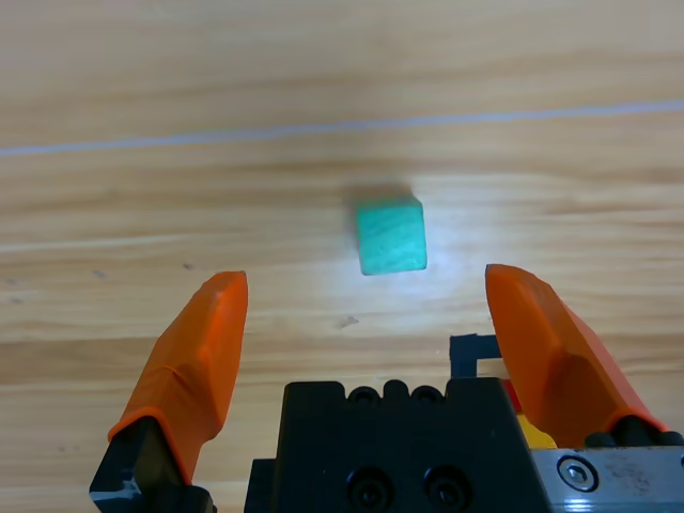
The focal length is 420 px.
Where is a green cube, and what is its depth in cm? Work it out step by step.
Location: (389, 237)
Opposite edges: (358, 239), (424, 233)
Size in pixels = sqrt((424 - 358)^2 + (239 - 233)^2) = 66 px
True size: about 3.9 cm
Distance = focal length * true size / size in pixels = 420 * 3.9 / 66 = 24.8 cm
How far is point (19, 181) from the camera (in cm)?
28.9
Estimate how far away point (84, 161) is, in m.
0.284
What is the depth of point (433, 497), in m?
0.061
